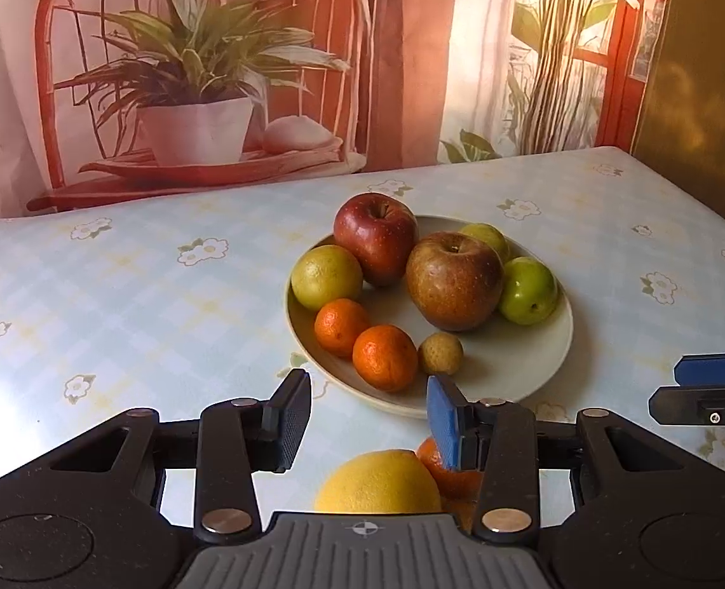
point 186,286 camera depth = 35.6 centimeters
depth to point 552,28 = 55.8 centimeters
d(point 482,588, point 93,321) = 34.8 centimeters
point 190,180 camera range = 56.3 centimeters
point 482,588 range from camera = 4.8 centimeters
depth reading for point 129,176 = 54.2 centimeters
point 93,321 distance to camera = 31.9 centimeters
